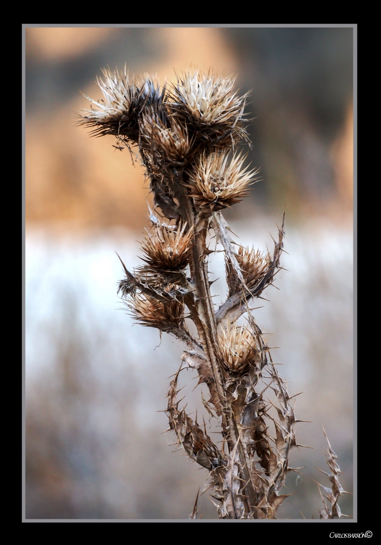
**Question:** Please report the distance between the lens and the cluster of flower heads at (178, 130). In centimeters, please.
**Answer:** 26.7 cm from the camera.

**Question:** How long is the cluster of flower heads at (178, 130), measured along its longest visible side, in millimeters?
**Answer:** About 87 mm.

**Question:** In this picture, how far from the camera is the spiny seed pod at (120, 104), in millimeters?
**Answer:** It's 277 mm away.

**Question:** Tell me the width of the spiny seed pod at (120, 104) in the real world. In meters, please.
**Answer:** Around 0.039 m, I'd say.

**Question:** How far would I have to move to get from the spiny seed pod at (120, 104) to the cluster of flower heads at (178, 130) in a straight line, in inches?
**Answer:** Roughly 1.3 in.

